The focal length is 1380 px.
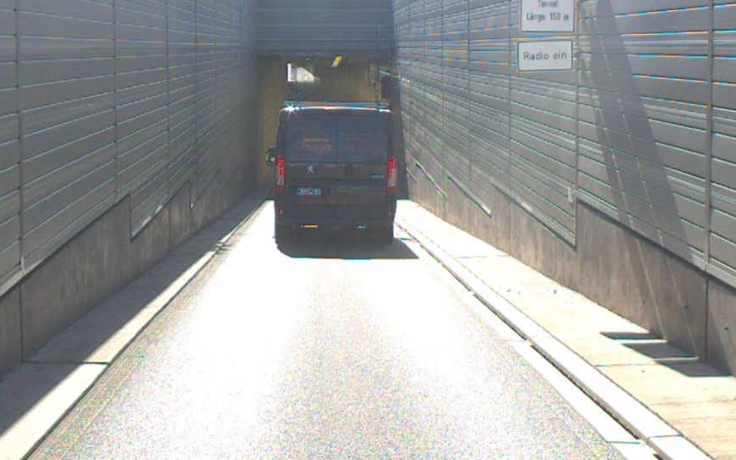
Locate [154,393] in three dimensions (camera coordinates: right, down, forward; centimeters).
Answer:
(-135, 98, 871)

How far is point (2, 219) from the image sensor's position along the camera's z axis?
885cm

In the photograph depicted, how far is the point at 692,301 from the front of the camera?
10.5 meters

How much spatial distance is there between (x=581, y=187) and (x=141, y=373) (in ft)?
21.3

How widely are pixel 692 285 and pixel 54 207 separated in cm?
493

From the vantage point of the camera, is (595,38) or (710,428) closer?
(710,428)

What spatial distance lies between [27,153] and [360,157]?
41.4ft

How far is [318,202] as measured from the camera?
21939 mm

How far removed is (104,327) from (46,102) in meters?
2.12

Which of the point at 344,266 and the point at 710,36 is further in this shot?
the point at 344,266

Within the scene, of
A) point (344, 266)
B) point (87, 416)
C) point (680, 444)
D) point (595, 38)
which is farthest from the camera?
point (344, 266)

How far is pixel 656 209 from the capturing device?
11393 millimetres

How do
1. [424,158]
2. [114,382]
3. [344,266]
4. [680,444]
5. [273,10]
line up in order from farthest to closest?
[273,10] → [424,158] → [344,266] → [114,382] → [680,444]

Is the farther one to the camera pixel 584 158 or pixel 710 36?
pixel 584 158

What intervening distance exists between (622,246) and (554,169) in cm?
360

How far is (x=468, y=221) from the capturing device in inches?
994

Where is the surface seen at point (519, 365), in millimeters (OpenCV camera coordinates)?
(1086, 925, 9999)

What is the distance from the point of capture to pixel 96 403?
27.3ft

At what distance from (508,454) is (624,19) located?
6093 mm

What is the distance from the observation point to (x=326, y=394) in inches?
348

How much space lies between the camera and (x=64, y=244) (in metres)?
11.3

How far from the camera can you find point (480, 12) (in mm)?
22767

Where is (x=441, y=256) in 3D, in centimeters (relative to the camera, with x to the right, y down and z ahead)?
(108, 38, 2027)
